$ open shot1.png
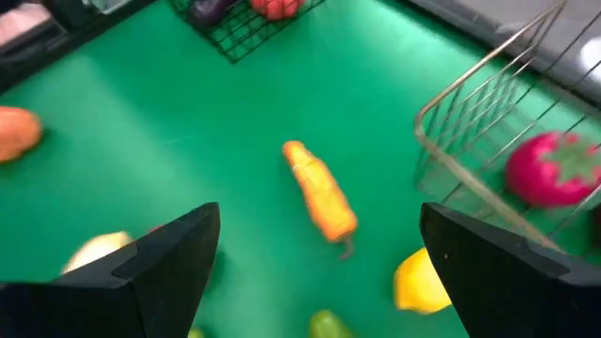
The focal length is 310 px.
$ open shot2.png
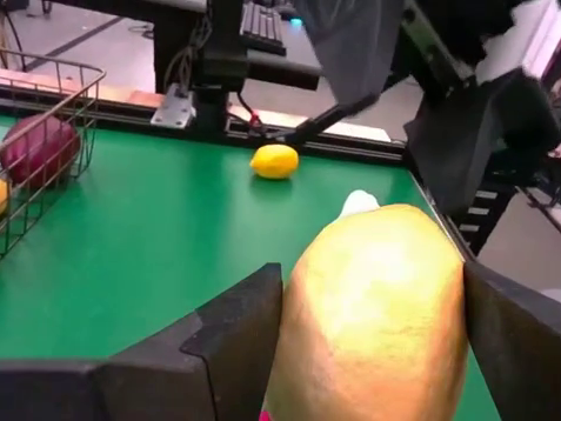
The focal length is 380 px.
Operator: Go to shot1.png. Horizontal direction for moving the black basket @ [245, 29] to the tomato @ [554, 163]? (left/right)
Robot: right
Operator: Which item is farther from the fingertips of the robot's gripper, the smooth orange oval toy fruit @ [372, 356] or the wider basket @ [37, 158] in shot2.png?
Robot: the wider basket
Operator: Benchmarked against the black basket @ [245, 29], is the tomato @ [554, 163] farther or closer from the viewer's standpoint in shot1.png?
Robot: closer
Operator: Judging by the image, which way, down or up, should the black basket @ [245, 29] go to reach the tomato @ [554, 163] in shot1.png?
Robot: down
